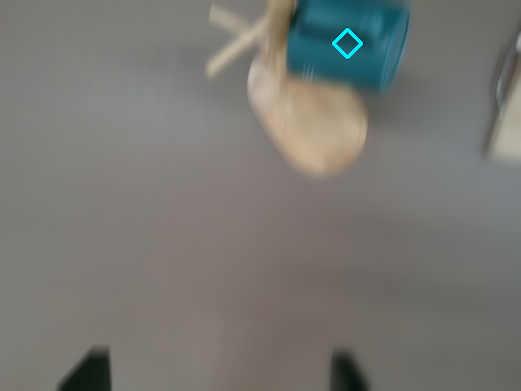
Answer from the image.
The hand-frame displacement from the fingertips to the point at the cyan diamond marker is 4.2 inches right, 8.8 inches up and 8.2 inches forward.
